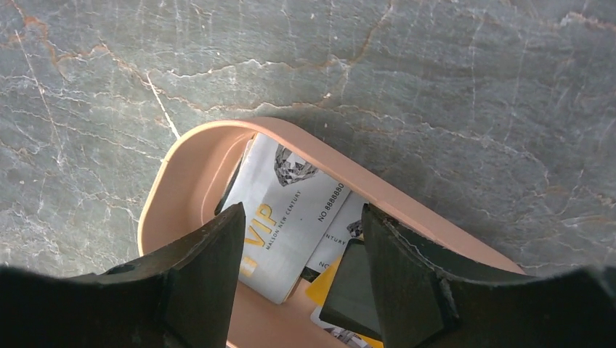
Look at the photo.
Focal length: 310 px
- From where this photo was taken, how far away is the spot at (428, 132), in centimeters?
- Roughly 14.7 cm from the viewpoint.
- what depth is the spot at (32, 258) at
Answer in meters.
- Somewhere near 0.229 m.
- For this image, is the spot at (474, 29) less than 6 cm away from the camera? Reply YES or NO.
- NO
